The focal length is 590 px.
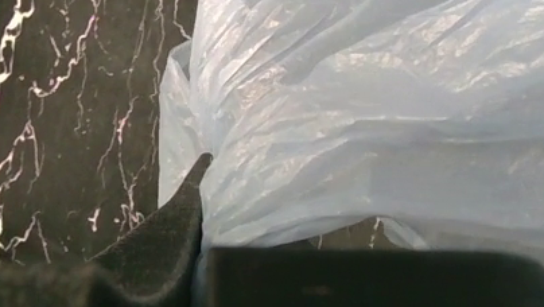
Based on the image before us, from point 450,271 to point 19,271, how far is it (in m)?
0.025

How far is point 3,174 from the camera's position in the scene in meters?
0.446

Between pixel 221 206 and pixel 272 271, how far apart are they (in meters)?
0.073

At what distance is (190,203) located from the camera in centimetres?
10.6

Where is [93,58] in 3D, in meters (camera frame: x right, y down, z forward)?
(-0.125, -0.066, 0.399)

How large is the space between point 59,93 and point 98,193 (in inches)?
3.11

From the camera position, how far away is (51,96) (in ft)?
1.372

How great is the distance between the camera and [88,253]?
16.14 inches

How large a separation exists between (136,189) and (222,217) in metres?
0.299

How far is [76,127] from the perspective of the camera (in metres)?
0.409

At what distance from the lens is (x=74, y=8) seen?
1.327ft

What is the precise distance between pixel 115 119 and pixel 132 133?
1.8 cm

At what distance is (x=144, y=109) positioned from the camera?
0.381 m

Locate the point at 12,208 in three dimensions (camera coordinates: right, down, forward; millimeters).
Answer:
(-197, 41, 442)

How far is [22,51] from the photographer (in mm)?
431

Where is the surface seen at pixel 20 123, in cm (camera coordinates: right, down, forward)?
(-19.0, -2.3, 43.4)

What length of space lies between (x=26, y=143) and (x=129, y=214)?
110 millimetres

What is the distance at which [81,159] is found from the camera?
1.340 feet
